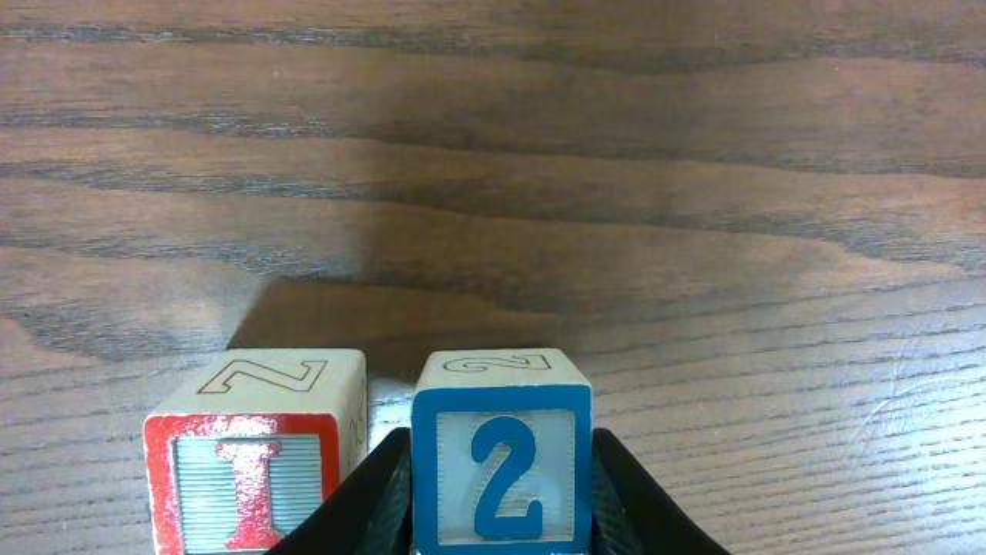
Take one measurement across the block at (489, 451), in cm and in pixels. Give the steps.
Real size ≈ 2.8 cm
Edge pixels: (412, 451), (590, 451)
Apparent size = 590 - 412 = 178 px
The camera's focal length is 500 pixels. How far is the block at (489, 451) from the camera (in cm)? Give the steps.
Distance from the camera = focal length * real size / apparent size = 500 * 2.8 / 178 = 7.9 cm
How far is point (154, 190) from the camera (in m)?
0.098
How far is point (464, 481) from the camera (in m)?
0.079
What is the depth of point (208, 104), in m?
0.096
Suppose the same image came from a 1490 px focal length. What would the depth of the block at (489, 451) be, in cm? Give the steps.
Distance from the camera = focal length * real size / apparent size = 1490 * 2.8 / 178 = 23.4 cm
